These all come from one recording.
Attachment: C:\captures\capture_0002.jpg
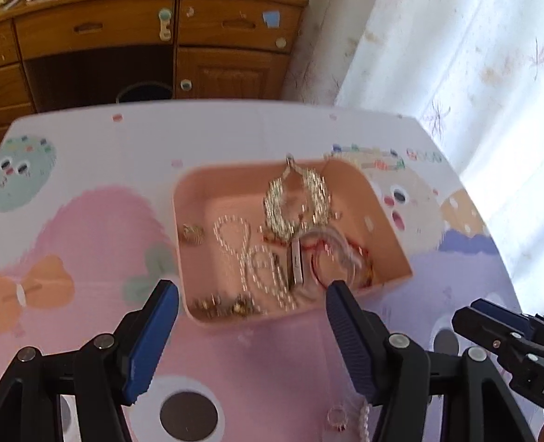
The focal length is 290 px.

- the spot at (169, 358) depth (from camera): 18.4 cm
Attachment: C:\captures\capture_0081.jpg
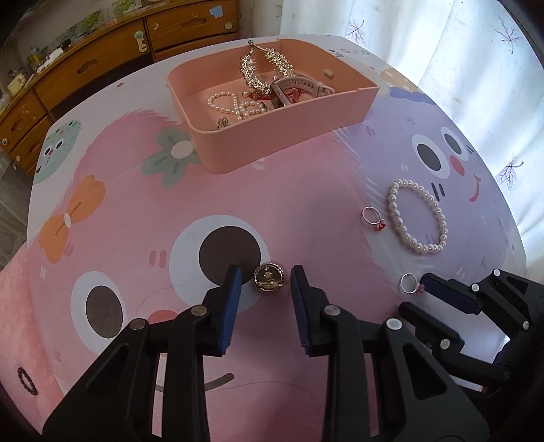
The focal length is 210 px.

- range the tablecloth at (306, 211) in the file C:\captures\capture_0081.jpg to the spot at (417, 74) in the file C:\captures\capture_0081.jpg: 40.0 cm
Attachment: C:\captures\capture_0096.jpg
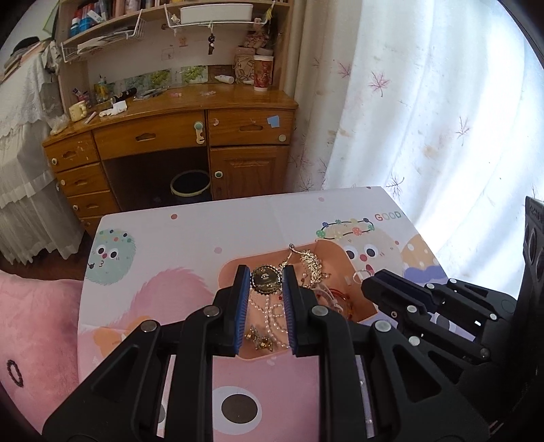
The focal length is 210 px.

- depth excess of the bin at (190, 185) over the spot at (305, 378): 93.1 cm
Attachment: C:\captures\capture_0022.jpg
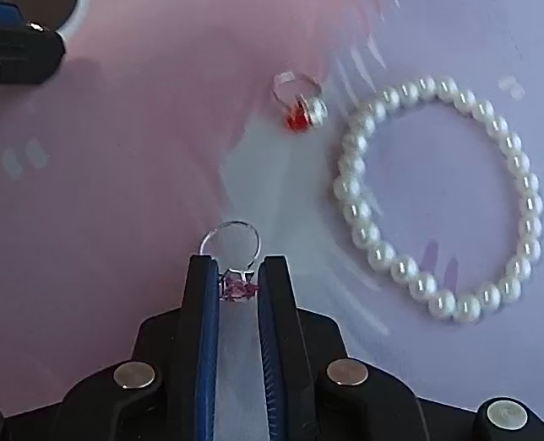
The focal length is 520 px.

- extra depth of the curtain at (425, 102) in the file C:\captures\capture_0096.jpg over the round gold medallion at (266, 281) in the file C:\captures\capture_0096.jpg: 16.4 cm
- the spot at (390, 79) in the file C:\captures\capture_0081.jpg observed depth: 27.0 cm
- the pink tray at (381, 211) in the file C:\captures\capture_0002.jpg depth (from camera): 24.5 cm
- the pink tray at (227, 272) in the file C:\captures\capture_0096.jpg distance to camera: 25.6 cm
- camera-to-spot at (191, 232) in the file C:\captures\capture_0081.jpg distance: 14.1 cm
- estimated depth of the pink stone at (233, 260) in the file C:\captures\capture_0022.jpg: 14.2 cm
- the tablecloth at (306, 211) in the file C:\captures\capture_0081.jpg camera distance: 15.2 cm
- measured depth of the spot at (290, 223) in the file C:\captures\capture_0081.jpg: 14.7 cm
